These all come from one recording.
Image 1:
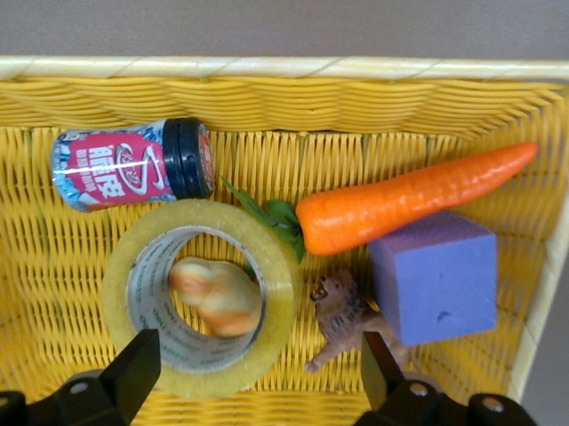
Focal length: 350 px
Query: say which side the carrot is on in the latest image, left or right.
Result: Right
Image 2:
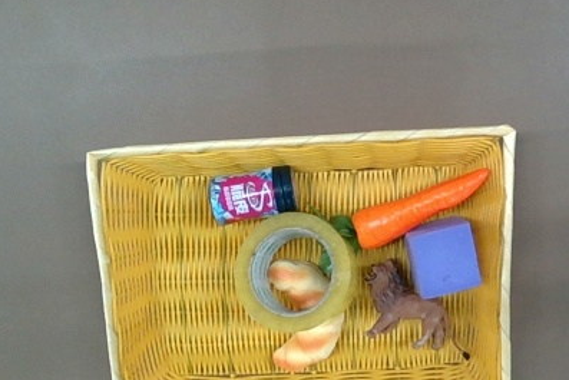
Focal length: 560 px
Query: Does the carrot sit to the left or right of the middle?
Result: Right
